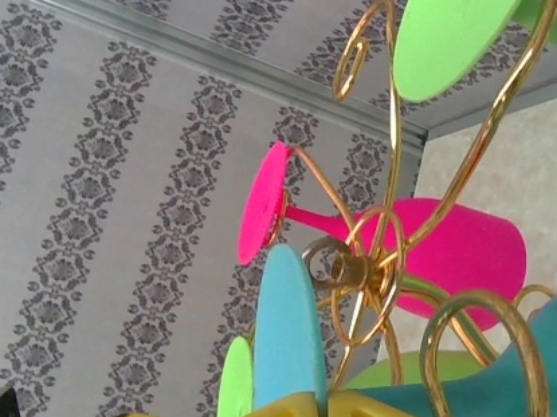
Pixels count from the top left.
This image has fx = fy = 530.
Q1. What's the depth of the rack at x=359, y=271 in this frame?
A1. About 20.4cm.

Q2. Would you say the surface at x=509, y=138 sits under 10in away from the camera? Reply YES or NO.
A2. NO.

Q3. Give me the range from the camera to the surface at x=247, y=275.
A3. About 82.9cm.

